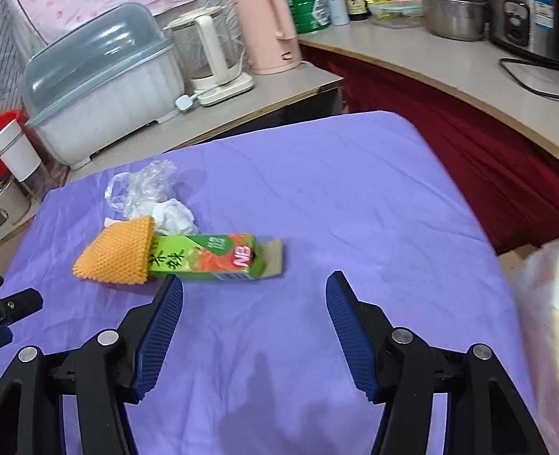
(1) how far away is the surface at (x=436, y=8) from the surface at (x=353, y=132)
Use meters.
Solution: I get 0.49 meters.
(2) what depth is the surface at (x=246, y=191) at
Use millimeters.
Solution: 346 millimeters.
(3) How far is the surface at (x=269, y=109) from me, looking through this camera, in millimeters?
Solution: Its depth is about 565 millimeters.
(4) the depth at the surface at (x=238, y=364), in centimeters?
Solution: About 21 centimeters from the camera.
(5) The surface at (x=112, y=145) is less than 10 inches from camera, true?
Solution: no
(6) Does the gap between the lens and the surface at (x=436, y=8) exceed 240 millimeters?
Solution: yes
